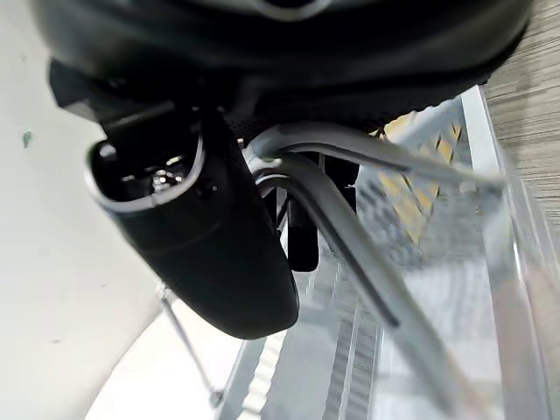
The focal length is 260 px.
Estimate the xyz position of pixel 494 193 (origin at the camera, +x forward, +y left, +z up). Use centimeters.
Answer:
(18.6, -15.2, 1.7)

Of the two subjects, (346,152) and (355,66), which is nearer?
(355,66)

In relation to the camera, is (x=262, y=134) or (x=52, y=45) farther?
(x=262, y=134)

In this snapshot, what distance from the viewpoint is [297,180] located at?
0.277ft

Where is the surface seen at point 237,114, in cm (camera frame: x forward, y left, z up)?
(6.0, 0.9, 2.4)

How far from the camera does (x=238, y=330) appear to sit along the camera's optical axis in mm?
77

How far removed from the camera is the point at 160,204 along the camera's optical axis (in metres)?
0.049

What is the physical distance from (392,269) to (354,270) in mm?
16

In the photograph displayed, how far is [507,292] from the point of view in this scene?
16.2cm

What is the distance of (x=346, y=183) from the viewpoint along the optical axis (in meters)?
0.110

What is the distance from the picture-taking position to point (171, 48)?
0.149 ft

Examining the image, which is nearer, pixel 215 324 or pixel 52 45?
pixel 52 45

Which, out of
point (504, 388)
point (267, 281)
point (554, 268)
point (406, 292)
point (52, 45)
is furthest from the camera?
point (554, 268)

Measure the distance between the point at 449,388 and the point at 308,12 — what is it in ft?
0.664

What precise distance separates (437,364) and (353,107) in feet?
0.479

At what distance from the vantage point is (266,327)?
80 millimetres

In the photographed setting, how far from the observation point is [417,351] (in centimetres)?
12.1

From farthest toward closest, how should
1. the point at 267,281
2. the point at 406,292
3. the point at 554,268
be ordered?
the point at 554,268 → the point at 406,292 → the point at 267,281

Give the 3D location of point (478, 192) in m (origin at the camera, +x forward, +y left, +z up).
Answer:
(0.189, -0.143, 0.019)

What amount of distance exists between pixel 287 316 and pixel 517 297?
0.518 ft

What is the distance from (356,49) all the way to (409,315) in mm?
96

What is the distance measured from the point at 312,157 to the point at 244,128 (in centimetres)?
2.8

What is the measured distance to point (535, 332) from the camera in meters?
0.151
